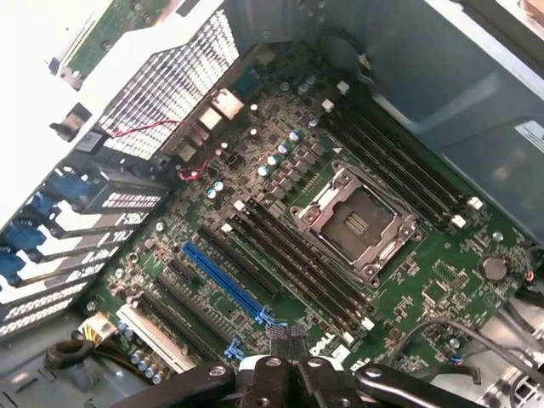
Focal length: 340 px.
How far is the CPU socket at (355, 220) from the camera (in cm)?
30.1
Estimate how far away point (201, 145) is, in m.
0.293
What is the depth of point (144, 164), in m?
0.273
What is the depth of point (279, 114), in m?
0.304
